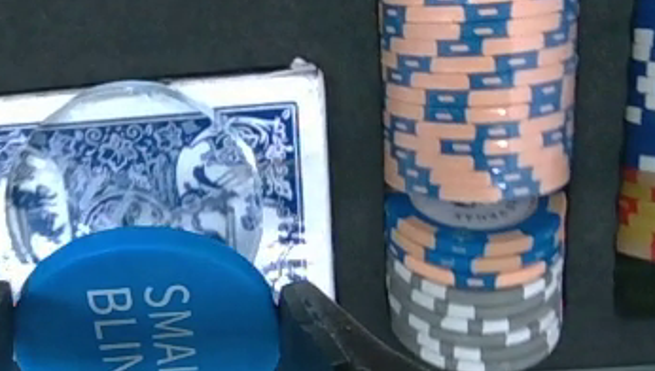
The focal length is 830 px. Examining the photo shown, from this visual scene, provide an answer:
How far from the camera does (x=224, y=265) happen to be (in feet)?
0.463

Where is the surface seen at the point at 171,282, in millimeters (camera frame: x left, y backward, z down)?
(27, -140, 17)

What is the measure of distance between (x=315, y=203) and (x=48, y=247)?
62 mm

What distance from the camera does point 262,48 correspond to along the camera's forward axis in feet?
0.596

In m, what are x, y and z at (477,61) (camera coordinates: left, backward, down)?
(-0.028, -0.170, -0.024)

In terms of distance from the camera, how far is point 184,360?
0.493ft

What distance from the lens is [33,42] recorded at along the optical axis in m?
0.176

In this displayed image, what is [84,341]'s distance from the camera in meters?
0.144

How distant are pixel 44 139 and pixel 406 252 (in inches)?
3.32

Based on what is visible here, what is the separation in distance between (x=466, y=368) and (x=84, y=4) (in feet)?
0.386

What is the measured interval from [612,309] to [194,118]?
10.9cm

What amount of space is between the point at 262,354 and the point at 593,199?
0.290ft

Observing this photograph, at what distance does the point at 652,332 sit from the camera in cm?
21.3

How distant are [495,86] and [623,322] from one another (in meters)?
0.075

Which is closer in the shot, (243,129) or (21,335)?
(21,335)

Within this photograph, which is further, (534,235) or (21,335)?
(534,235)

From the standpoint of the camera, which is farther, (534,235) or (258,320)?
(534,235)

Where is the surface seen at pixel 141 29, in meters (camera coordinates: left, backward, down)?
(0.041, -0.178, -0.034)

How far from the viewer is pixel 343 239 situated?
0.643 feet

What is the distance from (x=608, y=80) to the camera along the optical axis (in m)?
0.191

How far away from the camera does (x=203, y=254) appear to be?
0.457ft
